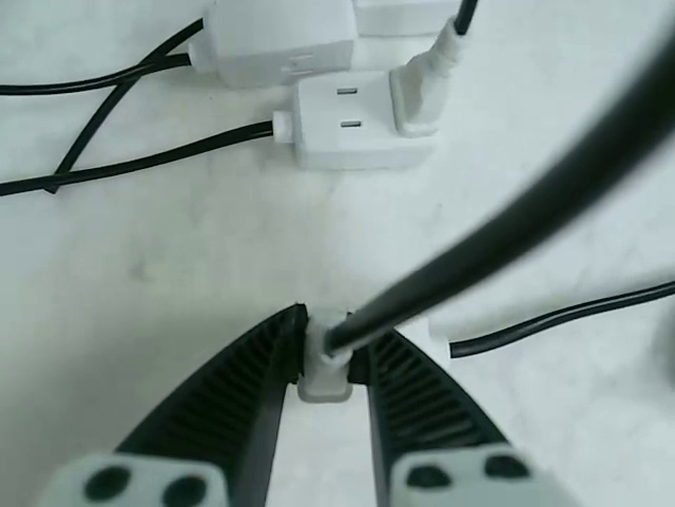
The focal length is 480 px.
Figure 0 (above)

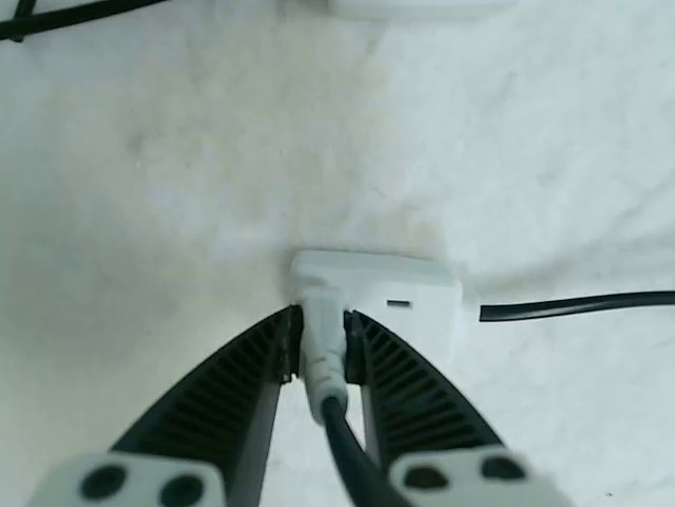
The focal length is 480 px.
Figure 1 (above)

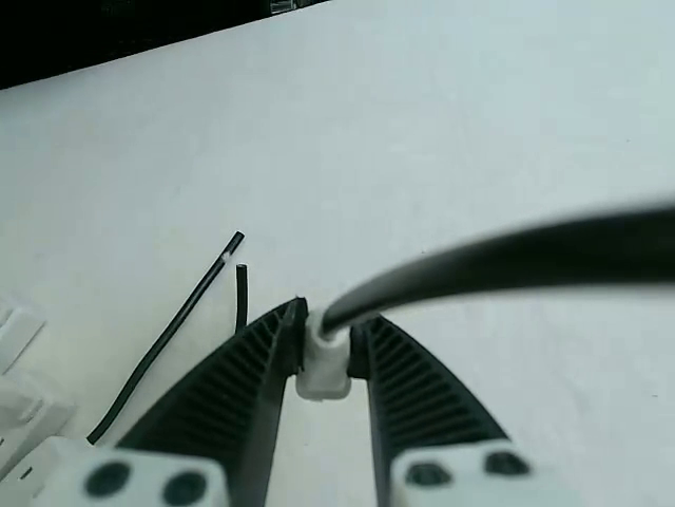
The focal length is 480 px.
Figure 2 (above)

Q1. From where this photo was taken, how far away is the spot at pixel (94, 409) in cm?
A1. 25.0cm

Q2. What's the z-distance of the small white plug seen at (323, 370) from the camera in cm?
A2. 12.1cm

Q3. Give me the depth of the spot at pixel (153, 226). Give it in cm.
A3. 29.1cm

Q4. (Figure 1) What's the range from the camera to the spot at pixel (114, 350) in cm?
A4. 15.9cm

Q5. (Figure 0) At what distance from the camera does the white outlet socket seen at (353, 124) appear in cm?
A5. 16.3cm

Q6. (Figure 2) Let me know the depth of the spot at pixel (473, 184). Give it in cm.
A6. 26.2cm

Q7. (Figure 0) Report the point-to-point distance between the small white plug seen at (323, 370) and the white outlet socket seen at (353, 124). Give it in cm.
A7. 8.5cm

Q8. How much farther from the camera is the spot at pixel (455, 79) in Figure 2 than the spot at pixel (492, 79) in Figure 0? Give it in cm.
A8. 11.3cm

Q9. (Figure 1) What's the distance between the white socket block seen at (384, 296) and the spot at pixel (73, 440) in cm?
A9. 12.4cm

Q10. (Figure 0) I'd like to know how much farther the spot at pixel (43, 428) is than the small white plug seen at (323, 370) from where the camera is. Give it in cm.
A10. 3.0cm

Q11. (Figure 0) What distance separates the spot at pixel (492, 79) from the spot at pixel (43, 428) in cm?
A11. 19.5cm

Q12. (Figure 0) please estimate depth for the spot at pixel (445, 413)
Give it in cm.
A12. 9.1cm

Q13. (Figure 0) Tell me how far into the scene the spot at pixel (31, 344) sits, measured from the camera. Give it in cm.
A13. 15.5cm

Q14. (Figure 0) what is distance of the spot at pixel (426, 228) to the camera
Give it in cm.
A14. 17.0cm

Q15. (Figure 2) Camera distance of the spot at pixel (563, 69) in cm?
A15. 28.4cm

